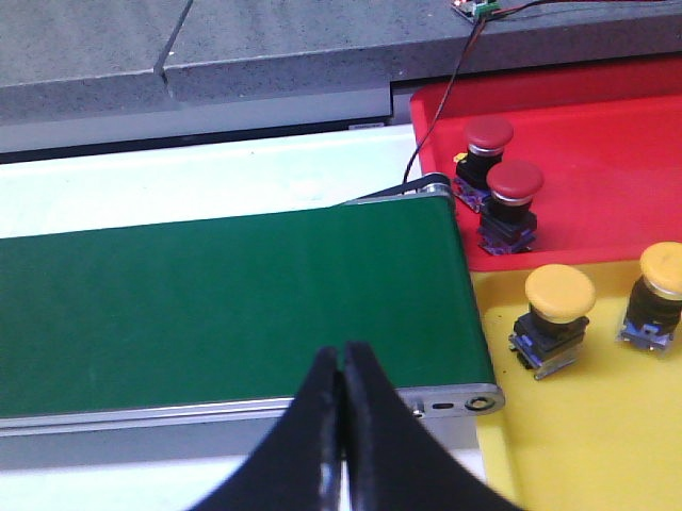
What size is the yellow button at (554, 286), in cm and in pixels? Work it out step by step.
Physical span ≈ 3.5 cm
Opposite edges: (537, 269), (582, 314)
Span in pixels = √((582 - 537)² + (314 - 269)²) = 64 px
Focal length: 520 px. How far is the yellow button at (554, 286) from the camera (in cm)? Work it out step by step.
Distance = focal length · physical span / span in pixels = 520 · 3.5 / 64 = 28.4 cm
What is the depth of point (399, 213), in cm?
36.9
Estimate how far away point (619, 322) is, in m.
0.361
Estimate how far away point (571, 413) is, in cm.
32.2
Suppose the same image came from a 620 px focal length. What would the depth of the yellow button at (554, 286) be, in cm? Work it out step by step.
Distance = focal length · physical span / span in pixels = 620 · 3.5 / 64 = 33.9 cm
